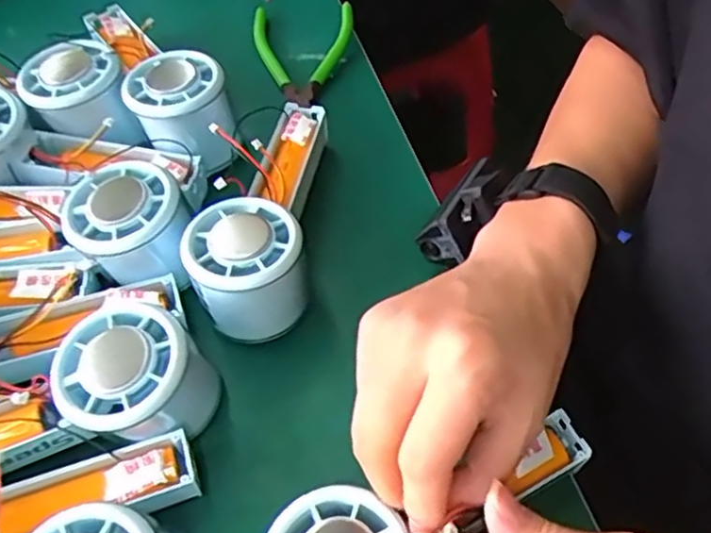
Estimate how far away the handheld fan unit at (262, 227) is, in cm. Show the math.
Edge pixels: (286, 104), (259, 344)
Physical size ≈ 13.5 cm
Apparent size = √((286 − 259)² + (344 − 104)²) = 242 px
Focal length ≈ 660 px
Depth = focal length × physical size / apparent size = 660 × 13.5 / 242 = 36.8 cm
